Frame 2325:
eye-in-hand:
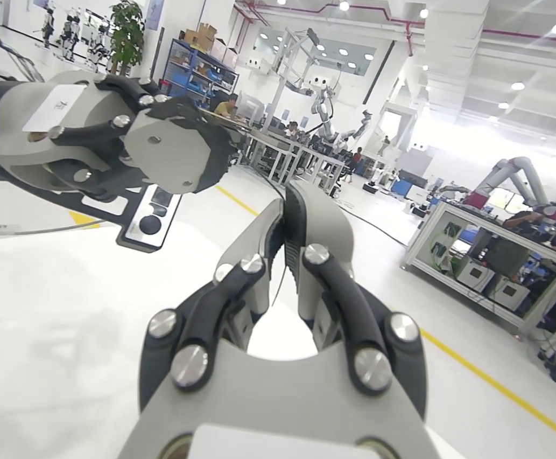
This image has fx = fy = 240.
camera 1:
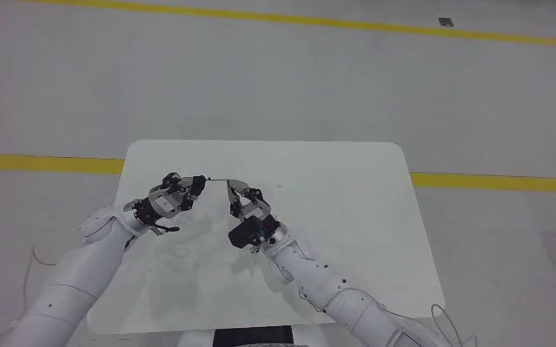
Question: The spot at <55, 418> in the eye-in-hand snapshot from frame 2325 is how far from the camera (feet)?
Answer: It's 0.8 feet away.

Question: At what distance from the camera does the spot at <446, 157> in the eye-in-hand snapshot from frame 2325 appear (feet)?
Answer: It's about 17.9 feet away.

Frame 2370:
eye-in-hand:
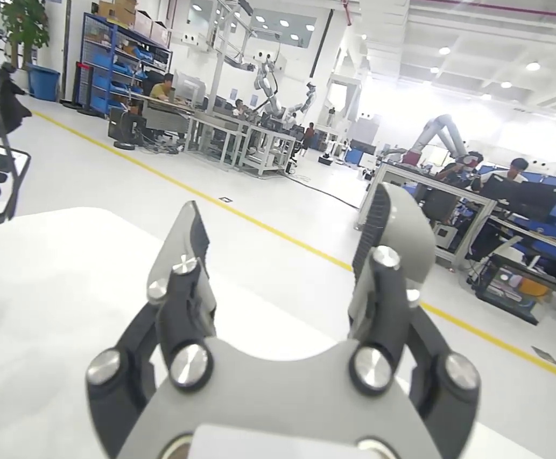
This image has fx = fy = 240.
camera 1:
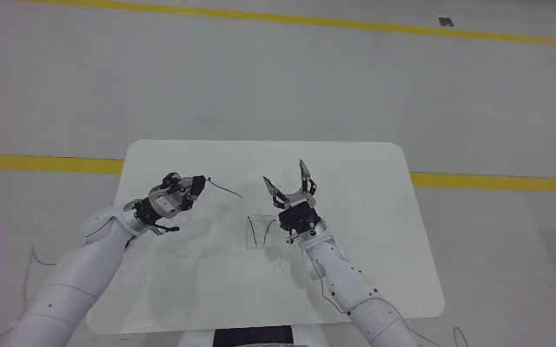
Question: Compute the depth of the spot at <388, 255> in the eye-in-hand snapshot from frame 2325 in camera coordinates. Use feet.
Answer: 10.3 feet, roughly.

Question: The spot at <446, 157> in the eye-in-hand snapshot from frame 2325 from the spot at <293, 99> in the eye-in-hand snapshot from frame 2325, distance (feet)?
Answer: Around 13.0 feet, point to point.

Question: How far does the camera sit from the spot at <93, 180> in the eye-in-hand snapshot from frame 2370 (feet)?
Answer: Close to 7.1 feet.

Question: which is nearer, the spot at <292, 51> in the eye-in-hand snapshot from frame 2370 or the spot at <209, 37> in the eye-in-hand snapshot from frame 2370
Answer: The spot at <209, 37> in the eye-in-hand snapshot from frame 2370 is closer.

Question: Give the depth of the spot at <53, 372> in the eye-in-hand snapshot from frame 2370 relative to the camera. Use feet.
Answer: Maybe 0.9 feet.

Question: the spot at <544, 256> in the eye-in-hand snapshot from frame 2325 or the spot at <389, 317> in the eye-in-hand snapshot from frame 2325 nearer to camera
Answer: The nearer one is the spot at <389, 317> in the eye-in-hand snapshot from frame 2325.

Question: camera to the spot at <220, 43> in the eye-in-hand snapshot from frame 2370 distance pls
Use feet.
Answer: Looks like 12.3 feet.

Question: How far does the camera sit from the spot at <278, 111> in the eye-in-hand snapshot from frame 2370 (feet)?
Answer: Roughly 12.3 feet.

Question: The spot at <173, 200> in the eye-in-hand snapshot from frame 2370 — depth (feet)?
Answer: Roughly 7.6 feet from the viewpoint.

